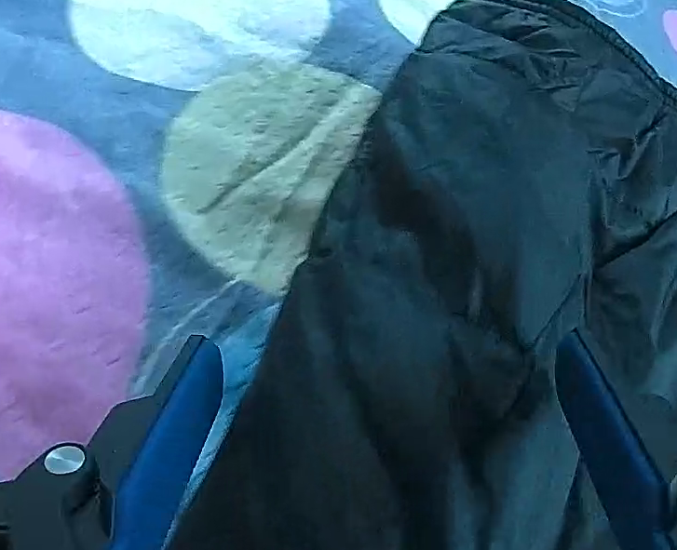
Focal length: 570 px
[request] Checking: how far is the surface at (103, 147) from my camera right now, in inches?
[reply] 7.4in.
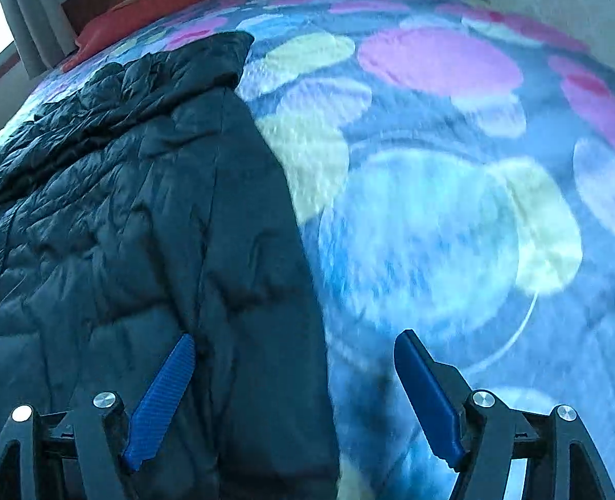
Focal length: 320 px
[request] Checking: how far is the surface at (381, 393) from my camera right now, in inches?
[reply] 4.5in.
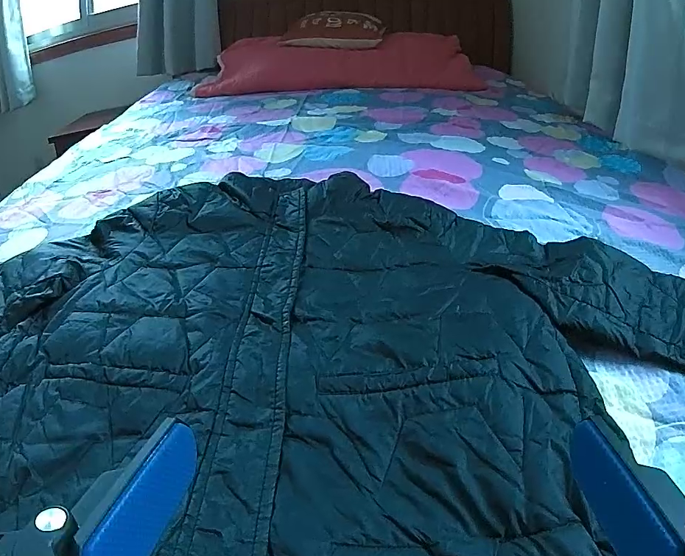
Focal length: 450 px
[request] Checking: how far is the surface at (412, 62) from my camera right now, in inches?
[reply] 55.1in.
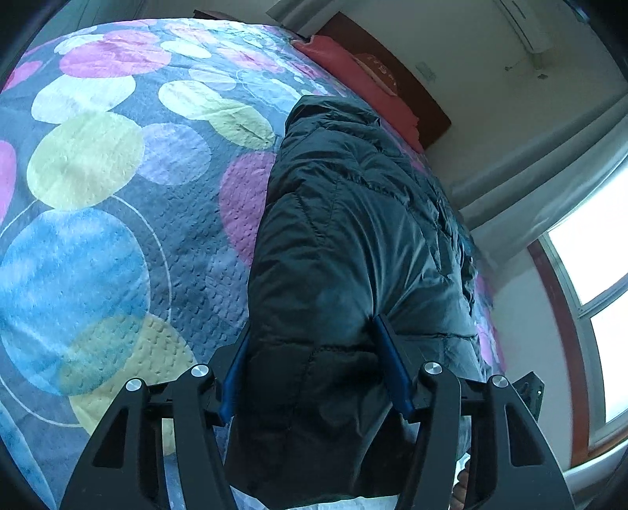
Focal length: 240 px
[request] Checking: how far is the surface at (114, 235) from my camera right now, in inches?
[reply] 4.2in.
